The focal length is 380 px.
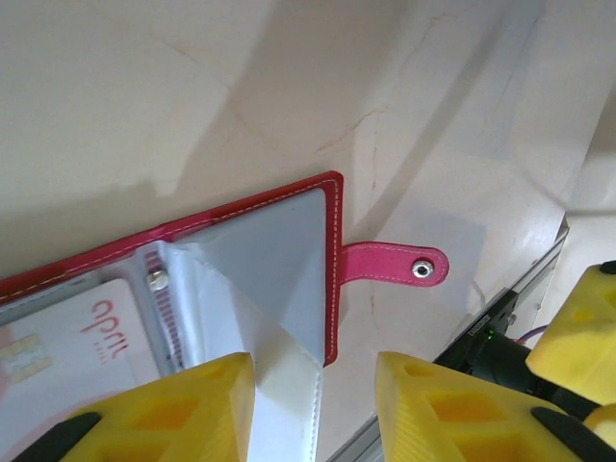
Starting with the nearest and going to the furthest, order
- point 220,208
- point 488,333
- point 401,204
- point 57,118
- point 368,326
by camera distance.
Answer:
point 57,118 < point 220,208 < point 401,204 < point 368,326 < point 488,333

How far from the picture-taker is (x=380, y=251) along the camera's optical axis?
182 mm

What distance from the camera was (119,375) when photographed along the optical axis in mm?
109

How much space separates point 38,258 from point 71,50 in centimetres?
4.9

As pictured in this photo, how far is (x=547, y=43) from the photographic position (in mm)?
263

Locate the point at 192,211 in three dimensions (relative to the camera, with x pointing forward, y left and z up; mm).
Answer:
(116, 36, 6)

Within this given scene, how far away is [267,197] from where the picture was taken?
132 mm

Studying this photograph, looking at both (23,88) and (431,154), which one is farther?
(431,154)

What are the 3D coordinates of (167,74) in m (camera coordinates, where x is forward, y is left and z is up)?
(0.097, 0.036, 0.040)

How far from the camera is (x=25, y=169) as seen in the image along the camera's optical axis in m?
0.083

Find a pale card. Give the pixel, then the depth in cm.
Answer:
(68, 337), 9.5 cm

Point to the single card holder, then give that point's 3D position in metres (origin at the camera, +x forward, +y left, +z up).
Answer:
(332,231), at (0.158, -0.010, 0.000)

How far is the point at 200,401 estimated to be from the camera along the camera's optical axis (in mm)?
69

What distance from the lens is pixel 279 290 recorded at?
0.144 meters

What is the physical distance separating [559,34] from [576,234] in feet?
1.323

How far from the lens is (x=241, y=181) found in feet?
0.409

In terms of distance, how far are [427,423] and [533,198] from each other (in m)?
0.387

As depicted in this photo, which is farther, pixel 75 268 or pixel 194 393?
pixel 75 268

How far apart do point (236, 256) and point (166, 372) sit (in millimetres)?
43
